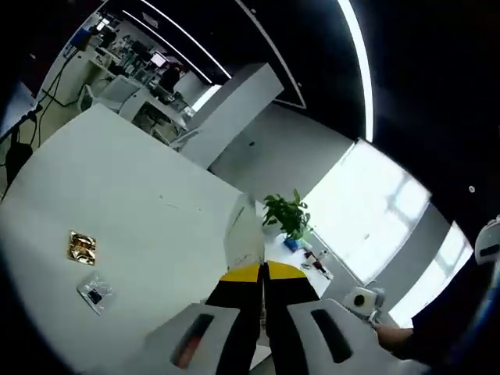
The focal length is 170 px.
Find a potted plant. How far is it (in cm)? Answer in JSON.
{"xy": [283, 211], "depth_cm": 111.7}
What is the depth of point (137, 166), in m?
0.536
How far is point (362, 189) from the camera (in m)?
2.225
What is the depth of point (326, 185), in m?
2.588
